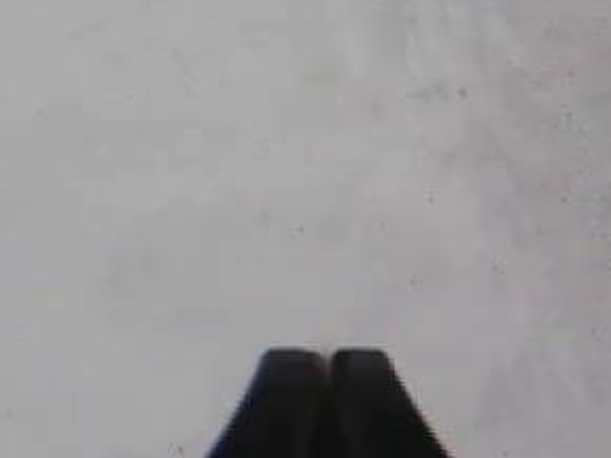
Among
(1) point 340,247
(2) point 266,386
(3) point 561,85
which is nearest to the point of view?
(2) point 266,386

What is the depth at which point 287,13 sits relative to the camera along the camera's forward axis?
0.30 meters

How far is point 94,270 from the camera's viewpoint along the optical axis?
0.25 metres

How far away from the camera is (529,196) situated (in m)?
0.27

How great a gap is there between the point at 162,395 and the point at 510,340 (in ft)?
0.26

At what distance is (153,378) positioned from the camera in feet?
0.76

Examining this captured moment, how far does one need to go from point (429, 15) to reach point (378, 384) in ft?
0.71

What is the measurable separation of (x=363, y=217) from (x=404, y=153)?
0.02 m

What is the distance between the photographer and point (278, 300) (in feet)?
0.80

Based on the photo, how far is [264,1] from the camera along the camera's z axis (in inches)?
12.14

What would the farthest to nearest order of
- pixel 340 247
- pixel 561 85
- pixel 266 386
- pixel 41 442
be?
1. pixel 561 85
2. pixel 340 247
3. pixel 41 442
4. pixel 266 386

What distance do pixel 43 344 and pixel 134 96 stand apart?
0.255 feet

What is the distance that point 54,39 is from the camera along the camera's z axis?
0.972 ft

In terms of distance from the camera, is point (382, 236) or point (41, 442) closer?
point (41, 442)

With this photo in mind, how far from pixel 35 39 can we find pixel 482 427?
165mm

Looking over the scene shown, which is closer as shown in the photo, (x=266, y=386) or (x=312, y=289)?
(x=266, y=386)

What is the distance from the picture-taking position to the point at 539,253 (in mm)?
254

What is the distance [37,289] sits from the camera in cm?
24.6

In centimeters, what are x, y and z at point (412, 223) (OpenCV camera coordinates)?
(2.6, -0.1, 25.9)

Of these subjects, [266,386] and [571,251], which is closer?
[266,386]

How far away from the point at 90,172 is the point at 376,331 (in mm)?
84

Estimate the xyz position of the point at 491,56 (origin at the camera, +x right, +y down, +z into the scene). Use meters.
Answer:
(0.053, -0.049, 0.296)

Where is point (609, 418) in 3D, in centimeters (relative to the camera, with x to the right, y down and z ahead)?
(6.5, 4.0, 22.9)
